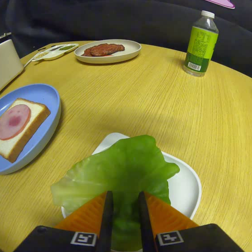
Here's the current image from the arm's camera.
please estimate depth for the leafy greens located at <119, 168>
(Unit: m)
Approximately 0.152 m
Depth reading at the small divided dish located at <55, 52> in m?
Approximately 0.441 m
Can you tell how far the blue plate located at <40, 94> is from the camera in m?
Approximately 0.253 m
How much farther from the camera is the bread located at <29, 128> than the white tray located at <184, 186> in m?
Approximately 0.043 m
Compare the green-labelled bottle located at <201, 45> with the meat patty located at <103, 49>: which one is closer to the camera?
The green-labelled bottle
